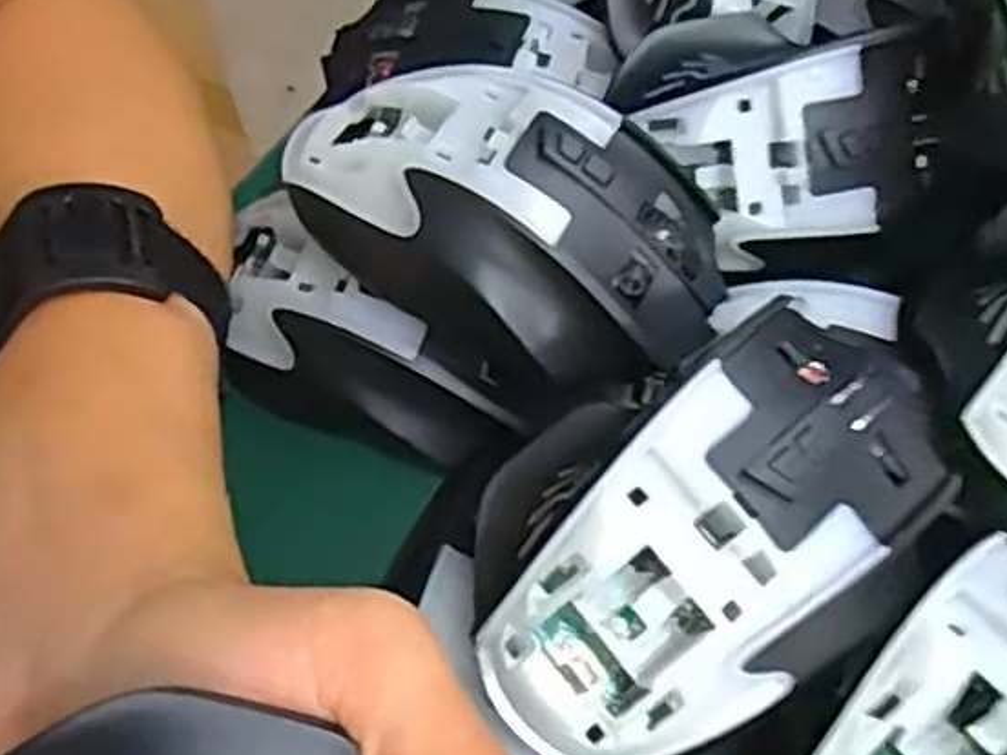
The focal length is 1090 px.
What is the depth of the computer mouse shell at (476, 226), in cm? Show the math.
Edges: (312, 111), (695, 350)
Actual size ≈ 11.7 cm
Size in pixels = √((695 - 312)² + (350 - 111)²) = 451 px
Distance = focal length · actual size / size in pixels = 1090 · 11.7 / 451 = 28.3 cm
